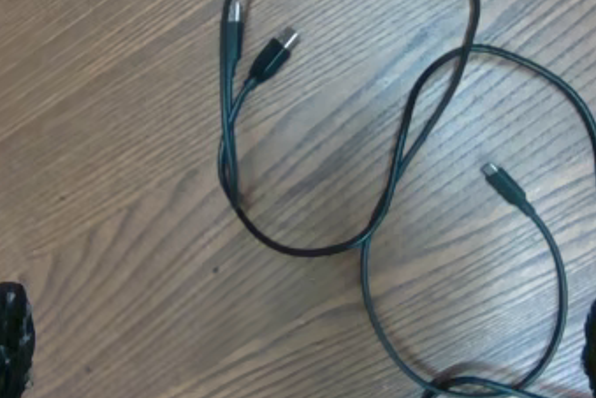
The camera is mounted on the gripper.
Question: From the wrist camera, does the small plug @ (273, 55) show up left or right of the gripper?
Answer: For the small plug @ (273, 55), it's left.

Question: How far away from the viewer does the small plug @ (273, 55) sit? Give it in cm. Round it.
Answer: Maybe 38 centimetres.

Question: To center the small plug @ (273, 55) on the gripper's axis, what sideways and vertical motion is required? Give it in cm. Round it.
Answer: It's 3 centimetres to the left and 6 centimetres down.

